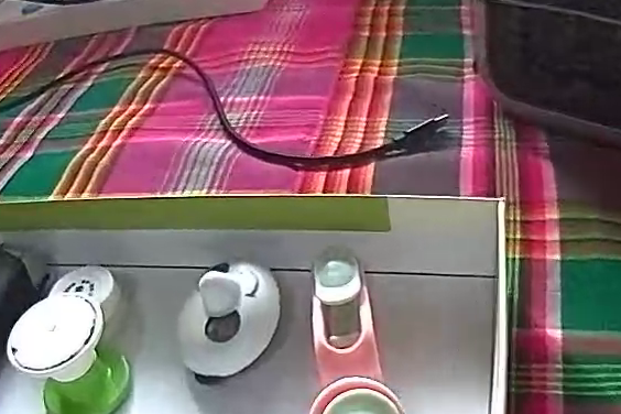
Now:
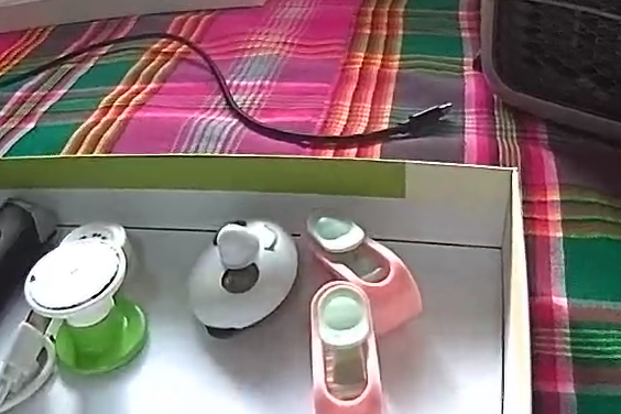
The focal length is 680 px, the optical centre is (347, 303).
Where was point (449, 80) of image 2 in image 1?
[448, 85]
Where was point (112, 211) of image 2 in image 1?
[104, 251]
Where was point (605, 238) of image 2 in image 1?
[603, 259]
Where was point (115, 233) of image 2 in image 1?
[99, 283]
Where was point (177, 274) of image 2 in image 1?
[167, 315]
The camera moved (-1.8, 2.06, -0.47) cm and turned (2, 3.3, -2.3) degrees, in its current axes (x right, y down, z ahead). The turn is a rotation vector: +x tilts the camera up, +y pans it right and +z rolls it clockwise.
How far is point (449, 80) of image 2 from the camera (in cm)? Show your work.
Match in image 1: (448, 85)
Lens distortion: too large to triangulate
Depth by eye ≈ 33.7 cm
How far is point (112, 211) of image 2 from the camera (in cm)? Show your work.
Match in image 1: (104, 251)
Lens distortion: too large to triangulate
Depth by eye ≈ 25.5 cm
